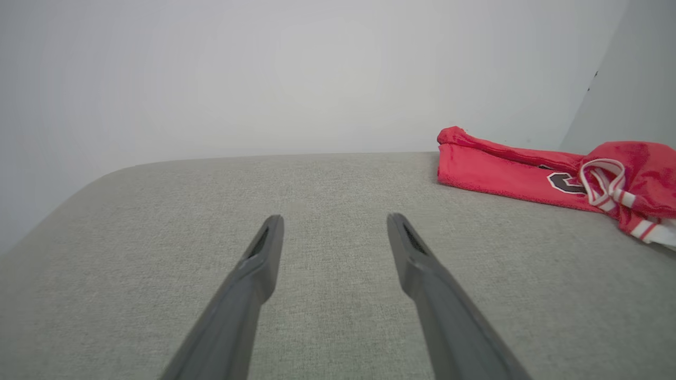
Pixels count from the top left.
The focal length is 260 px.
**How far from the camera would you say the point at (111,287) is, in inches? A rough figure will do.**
8 inches.

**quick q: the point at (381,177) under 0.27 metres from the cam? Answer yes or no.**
No.

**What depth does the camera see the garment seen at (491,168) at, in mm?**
354 millimetres.

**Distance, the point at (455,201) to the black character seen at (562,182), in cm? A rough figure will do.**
16 centimetres.

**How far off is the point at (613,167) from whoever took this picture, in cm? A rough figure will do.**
30 centimetres.

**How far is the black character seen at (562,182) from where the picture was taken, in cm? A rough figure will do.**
33 centimetres.

